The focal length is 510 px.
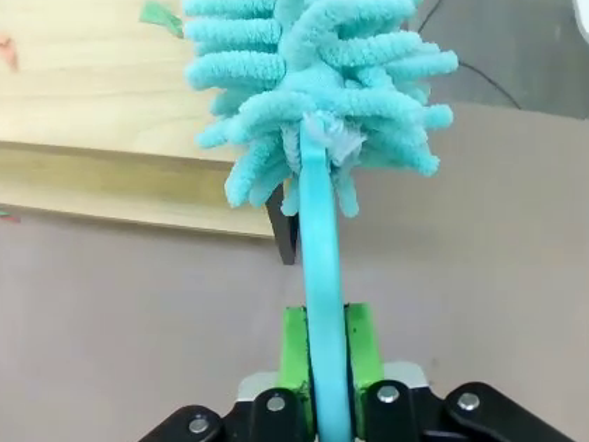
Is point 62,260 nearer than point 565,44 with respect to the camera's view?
Yes

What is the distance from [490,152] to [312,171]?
47.4cm

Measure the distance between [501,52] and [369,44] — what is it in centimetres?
155.0

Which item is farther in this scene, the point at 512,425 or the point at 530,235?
the point at 530,235

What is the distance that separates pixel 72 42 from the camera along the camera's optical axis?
23.6 cm

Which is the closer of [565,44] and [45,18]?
[45,18]

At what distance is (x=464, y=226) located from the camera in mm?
539

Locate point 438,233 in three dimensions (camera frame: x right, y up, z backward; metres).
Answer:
(0.156, -0.015, -0.542)

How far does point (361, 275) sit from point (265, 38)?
42.7 centimetres

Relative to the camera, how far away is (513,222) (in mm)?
531

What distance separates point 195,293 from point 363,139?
45.6 cm

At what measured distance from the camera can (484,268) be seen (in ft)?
1.733

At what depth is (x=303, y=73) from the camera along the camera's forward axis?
0.134 meters

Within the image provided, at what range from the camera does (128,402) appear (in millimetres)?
552

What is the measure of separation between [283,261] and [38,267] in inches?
12.66

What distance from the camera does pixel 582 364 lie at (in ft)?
1.617

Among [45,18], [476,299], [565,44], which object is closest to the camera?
[45,18]

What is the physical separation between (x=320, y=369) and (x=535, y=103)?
5.047 feet

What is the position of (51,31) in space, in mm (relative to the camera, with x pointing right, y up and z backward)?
(-130, 98, -237)

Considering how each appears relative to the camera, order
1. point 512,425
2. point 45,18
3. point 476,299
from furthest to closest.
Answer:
1. point 476,299
2. point 45,18
3. point 512,425

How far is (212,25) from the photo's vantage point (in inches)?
5.55

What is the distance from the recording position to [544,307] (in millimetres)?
511

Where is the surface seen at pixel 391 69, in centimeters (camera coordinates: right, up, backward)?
(2.8, 4.3, -14.0)
